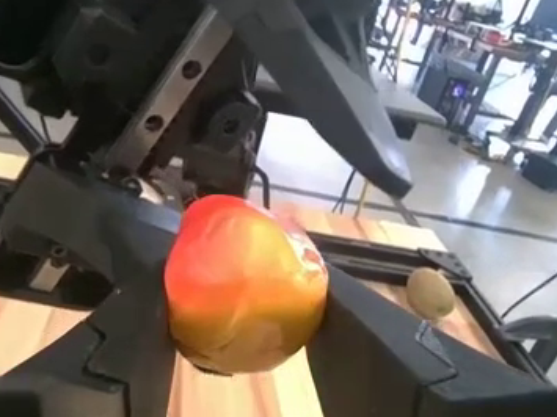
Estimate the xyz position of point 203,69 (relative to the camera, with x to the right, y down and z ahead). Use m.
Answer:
(-0.023, -0.043, 0.153)

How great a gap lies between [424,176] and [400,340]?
3845 mm

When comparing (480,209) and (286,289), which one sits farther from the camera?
(480,209)

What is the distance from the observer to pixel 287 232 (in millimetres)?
92

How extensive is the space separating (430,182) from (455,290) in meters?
3.077

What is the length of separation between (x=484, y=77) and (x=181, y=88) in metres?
4.859

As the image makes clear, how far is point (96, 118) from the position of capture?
0.154 m

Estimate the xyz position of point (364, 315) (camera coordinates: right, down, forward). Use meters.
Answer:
(0.013, 0.016, 0.081)

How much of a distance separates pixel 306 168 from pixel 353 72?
10.126ft

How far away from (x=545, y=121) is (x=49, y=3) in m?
4.920

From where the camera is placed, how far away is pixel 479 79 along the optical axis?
15.071ft

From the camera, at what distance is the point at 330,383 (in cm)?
9.1

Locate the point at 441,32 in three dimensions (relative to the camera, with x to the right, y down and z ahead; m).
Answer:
(1.449, -1.601, 4.796)

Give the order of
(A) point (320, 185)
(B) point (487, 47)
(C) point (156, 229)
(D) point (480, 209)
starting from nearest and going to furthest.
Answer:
(C) point (156, 229) < (A) point (320, 185) < (D) point (480, 209) < (B) point (487, 47)

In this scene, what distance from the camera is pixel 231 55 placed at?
161 mm

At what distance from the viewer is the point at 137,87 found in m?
0.153

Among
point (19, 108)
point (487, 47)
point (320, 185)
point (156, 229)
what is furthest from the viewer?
point (487, 47)

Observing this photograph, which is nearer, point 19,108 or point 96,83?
point 96,83

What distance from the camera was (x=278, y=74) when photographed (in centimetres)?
11.1

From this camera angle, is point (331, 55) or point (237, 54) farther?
point (237, 54)

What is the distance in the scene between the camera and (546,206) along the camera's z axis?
12.763 feet

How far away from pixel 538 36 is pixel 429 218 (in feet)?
6.975

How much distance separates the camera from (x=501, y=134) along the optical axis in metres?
4.468
